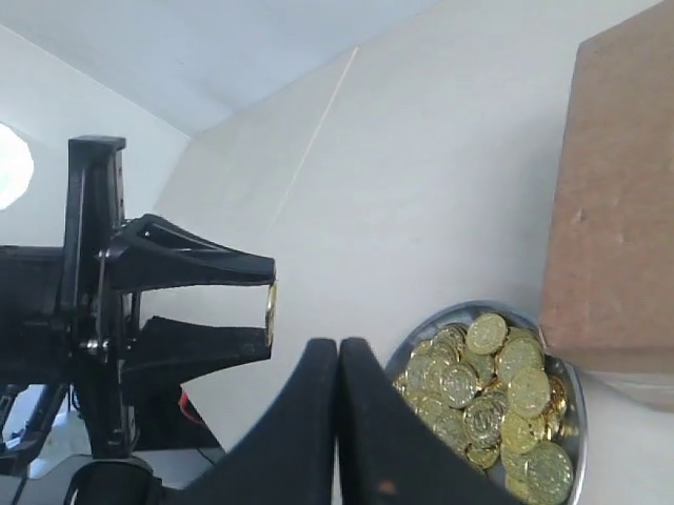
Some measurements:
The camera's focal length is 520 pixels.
Where along the depth axis is the spot at (613, 342), counting from the camera?
(1) 0.11 meters
(2) 0.22 meters
(3) 0.45 meters
(4) 0.91 meters
(2) 0.22 meters
Can you see whether the spot at (198, 195) or the spot at (145, 141) is farther from the camera?
(1) the spot at (198, 195)
(2) the spot at (145, 141)
(2) the spot at (145, 141)
how far away is the spot at (173, 36) from the spot at (41, 222)
(1) 1.21 meters
(2) 0.33 meters
(3) 0.51 meters
(4) 0.78 meters
(4) 0.78 meters
Is it more than 0.8 meters from the camera to the spot at (41, 222)?
(1) No
(2) Yes
(2) Yes
What distance separates the spot at (232, 396) from the camera?
(1) 0.75 meters
(2) 1.62 meters
(1) 0.75 meters
